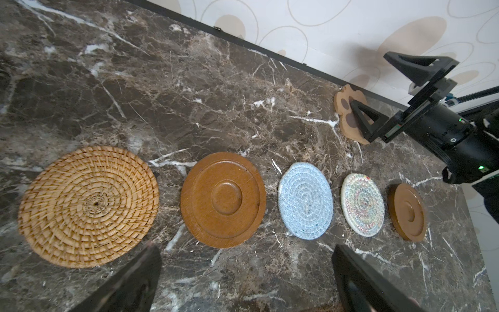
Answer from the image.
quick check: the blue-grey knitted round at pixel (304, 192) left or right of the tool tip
right
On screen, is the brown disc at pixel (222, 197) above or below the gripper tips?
above
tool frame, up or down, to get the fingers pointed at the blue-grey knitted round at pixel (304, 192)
down
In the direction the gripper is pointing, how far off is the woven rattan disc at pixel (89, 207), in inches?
2.8 inches
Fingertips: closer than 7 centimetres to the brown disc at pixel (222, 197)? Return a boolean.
false
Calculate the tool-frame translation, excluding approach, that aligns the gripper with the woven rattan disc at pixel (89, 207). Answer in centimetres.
15.1 centimetres to the left and 2.9 centimetres down
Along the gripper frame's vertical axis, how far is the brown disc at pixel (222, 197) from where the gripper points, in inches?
2.2 inches down
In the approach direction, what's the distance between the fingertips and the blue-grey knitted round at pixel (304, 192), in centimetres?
15.8 centimetres
